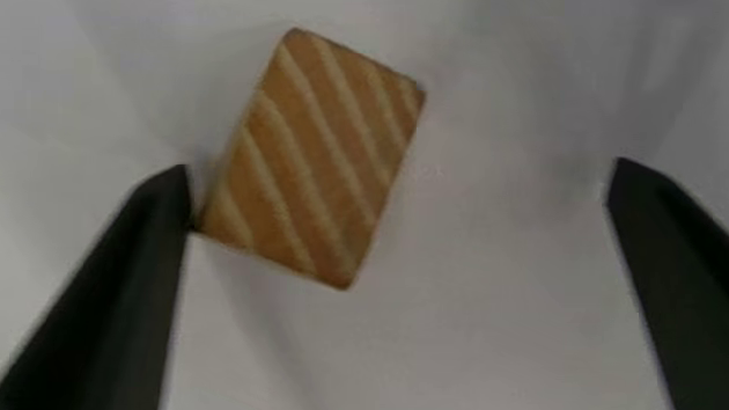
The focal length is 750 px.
What's the camera's distance to the triangular building block? [m]
0.120

How wide is the triangular building block, so I know how far to open the claw? [m]
0.026

